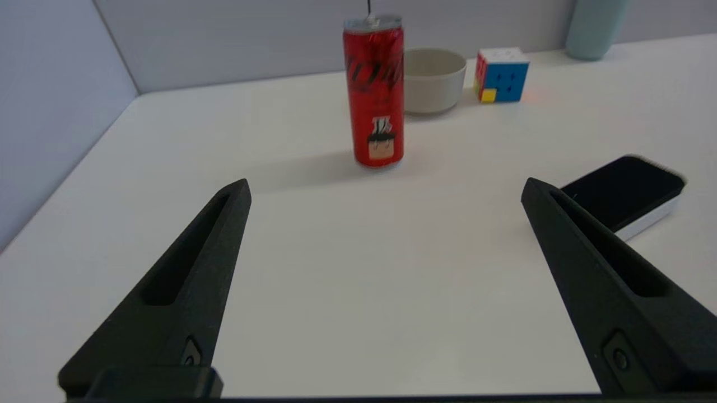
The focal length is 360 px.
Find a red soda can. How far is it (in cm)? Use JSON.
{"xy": [372, 32], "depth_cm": 31.0}
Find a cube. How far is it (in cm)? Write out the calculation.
Position in the image: (501, 65)
Edges: (501, 48), (501, 101)
Span in pixels = 101 − 48 = 53 px
Physical span ≈ 7.2 cm
Distance = focal length × physical span ÷ span in pixels = 360 × 7.2 ÷ 53 = 48.9 cm
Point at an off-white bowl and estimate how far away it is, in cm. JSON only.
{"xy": [434, 66], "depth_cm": 53.1}
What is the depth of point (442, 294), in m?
0.28
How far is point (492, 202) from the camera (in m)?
0.35
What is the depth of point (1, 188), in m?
0.36
